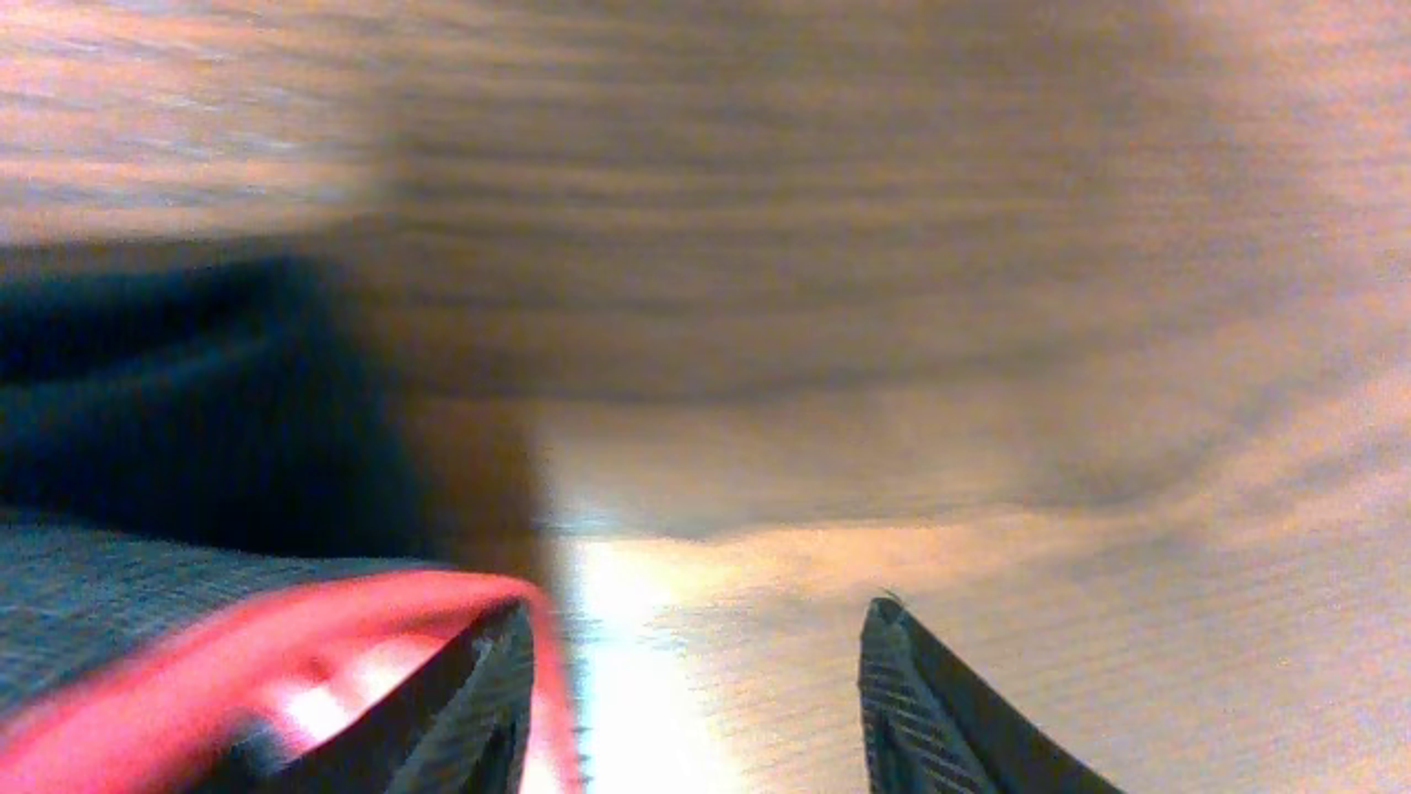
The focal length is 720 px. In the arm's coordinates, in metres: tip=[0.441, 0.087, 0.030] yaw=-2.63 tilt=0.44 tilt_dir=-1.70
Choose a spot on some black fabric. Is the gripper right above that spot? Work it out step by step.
Black fabric: at (192, 428)
Going straight down, the gripper lands at: (638, 563)
Error right in the picture ≈ -0.072 m
Error up in the picture ≈ 0.028 m
Picture right, in the arm's axes = (cos(yaw), sin(yaw)) = (cos(-2.63), sin(-2.63)) = (-0.872, -0.490)
Picture up, in the arm's axes = (-sin(yaw), cos(yaw)) = (0.490, -0.872)
Move = error right · picture right + error up · picture up = -0.072 · (-0.872, -0.490) + 0.028 · (0.490, -0.872) = (0.077, 0.011) m
New position = tip + move = (0.441, 0.087) + (0.077, 0.011) = (0.518, 0.098) m
Length of the move = √(0.077² + 0.011²) = 0.078 m
Lined up (within 0.02 m)? 0.078 ≥ 0.02, so no
